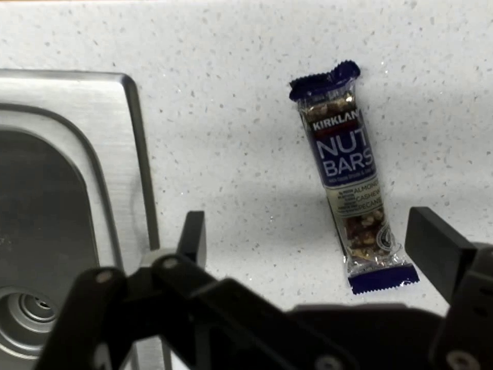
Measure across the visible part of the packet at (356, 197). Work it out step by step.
Real size ≈ 15.7 cm
Endpoints: (321, 73), (382, 289)
Size in pixels = sqrt((382 - 321)^2 + (289 - 73)^2) = 224 px
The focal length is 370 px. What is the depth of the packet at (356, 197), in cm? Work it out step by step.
Distance from the camera = focal length * real size / size in pixels = 370 * 15.7 / 224 = 25.9 cm
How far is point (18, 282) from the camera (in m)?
0.465
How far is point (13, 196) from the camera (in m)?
0.419
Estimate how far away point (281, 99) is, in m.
0.240
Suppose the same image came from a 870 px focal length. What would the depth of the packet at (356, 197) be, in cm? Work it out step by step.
Distance from the camera = focal length * real size / size in pixels = 870 * 15.7 / 224 = 61.0 cm
